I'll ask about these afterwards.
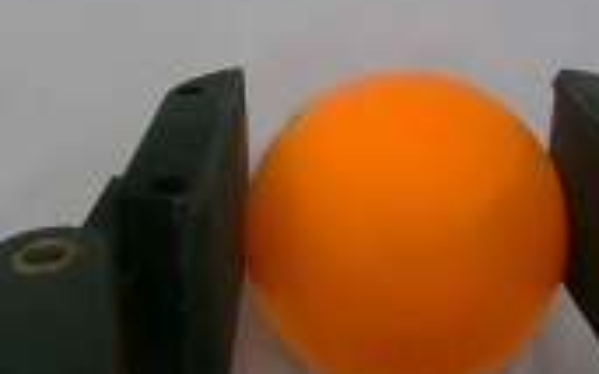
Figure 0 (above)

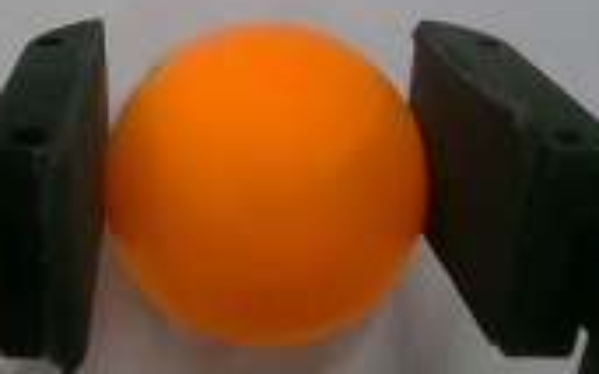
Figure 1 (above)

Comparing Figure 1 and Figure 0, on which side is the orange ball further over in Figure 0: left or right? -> Right.
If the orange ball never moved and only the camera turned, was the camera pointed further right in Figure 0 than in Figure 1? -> No.
